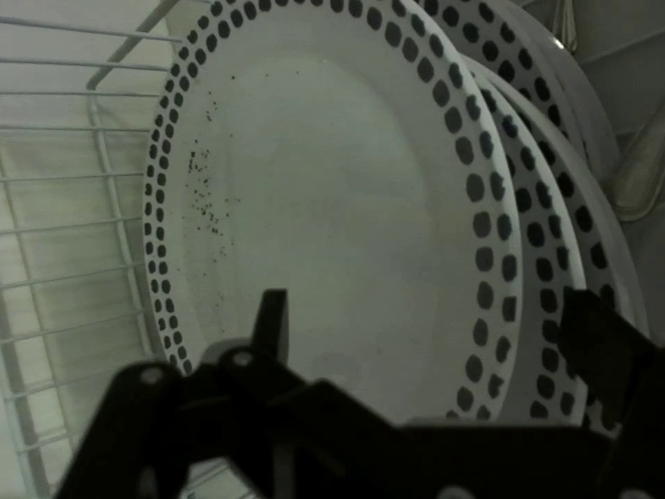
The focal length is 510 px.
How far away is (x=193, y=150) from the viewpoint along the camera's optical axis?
0.289 metres

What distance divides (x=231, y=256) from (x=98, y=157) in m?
0.163

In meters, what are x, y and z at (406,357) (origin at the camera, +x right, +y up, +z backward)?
(0.030, -0.044, -0.208)

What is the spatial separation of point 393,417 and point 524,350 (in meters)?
0.068

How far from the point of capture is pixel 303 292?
245 millimetres

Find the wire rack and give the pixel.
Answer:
[118,222]

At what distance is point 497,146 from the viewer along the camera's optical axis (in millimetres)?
160

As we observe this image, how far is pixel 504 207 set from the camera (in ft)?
0.531

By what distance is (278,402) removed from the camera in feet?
0.306

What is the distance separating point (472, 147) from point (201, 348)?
0.206 metres

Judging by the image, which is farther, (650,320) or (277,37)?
(277,37)

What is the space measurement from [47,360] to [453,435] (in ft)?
1.064

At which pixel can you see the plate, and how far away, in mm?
(323, 194), 227 mm

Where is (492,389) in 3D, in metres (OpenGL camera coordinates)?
(0.056, -0.049, -0.178)

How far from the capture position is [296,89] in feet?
0.748

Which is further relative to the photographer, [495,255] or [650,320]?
[650,320]

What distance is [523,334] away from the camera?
0.178 meters

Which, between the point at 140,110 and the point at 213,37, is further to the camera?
the point at 140,110

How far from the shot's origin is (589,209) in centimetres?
16.5
